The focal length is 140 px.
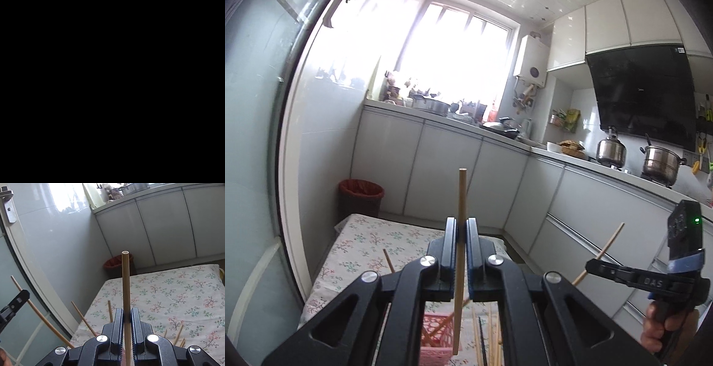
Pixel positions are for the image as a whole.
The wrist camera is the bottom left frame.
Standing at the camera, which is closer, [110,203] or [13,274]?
[13,274]

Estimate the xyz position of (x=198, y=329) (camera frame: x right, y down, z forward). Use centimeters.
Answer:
(25.0, 16.5, 31.6)

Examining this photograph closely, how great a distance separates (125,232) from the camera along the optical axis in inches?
45.79

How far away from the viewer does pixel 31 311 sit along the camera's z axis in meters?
0.433

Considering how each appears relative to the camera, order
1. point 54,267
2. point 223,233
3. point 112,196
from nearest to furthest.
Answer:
point 54,267 < point 223,233 < point 112,196

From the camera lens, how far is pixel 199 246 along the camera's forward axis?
98.6cm

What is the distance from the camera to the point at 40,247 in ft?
2.027

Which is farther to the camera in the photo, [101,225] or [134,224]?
[101,225]

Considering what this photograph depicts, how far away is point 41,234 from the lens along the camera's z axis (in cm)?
62.7

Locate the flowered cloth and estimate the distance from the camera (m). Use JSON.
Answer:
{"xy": [182, 299], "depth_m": 0.452}

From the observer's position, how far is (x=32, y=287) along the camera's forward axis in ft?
1.497

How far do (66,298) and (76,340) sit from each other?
30.1cm

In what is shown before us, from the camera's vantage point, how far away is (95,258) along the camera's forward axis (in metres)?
1.080

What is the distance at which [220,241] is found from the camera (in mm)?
881

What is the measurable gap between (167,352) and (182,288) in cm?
50.6

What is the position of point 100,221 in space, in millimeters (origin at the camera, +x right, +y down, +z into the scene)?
(-114, -485, 1184)

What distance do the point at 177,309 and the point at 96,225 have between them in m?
1.009

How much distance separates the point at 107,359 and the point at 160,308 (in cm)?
44.4
